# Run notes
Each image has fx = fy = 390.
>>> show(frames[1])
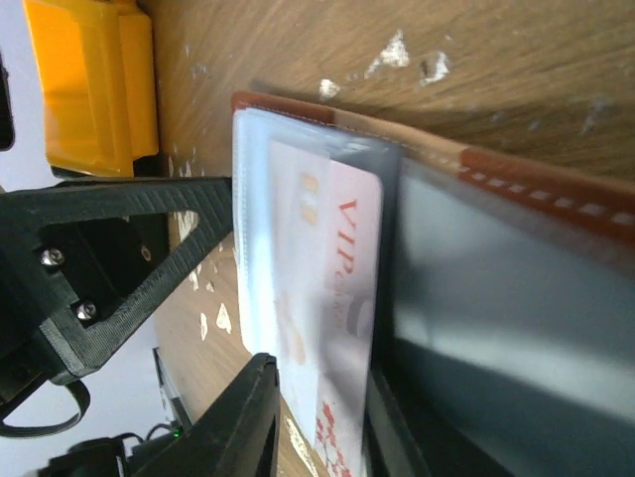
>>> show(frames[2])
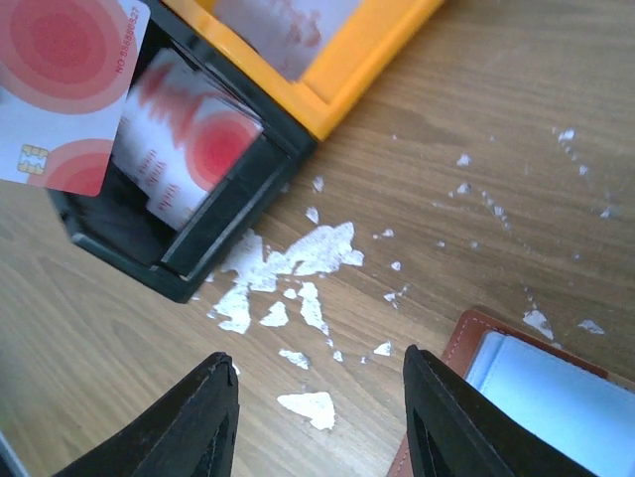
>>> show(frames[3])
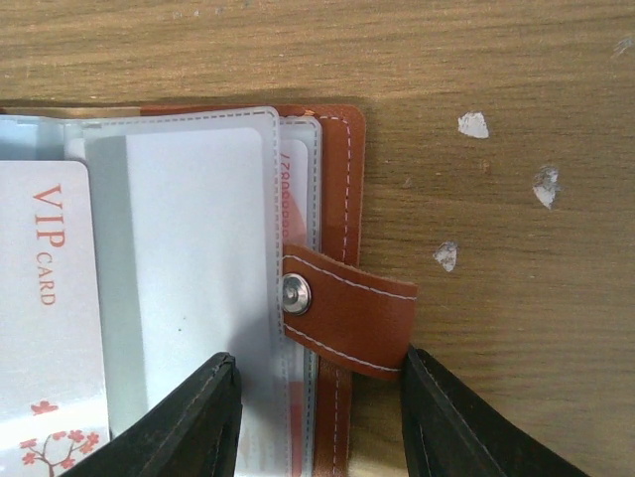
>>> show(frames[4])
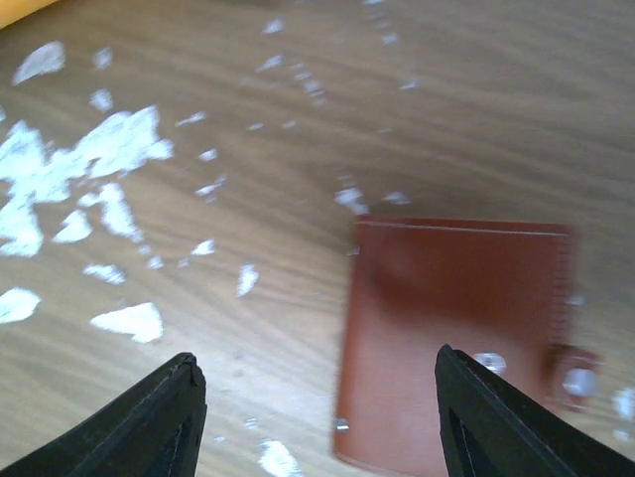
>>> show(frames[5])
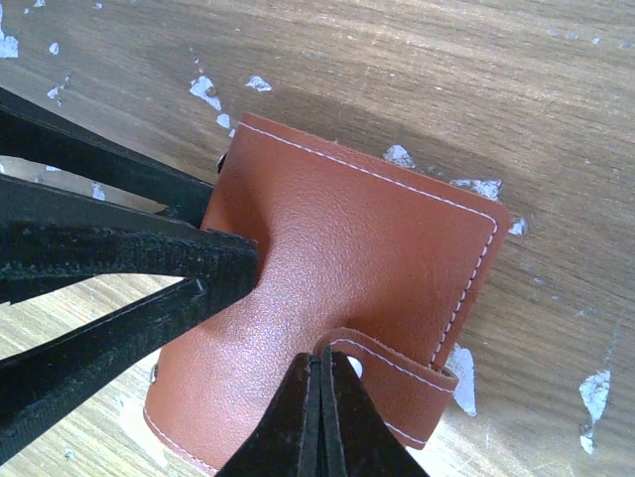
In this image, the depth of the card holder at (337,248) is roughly 3.9 in.
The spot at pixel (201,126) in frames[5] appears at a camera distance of 5.0 in.
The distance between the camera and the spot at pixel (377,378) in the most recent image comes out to 3.7 in.
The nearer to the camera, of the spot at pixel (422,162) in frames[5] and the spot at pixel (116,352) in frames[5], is the spot at pixel (116,352) in frames[5].
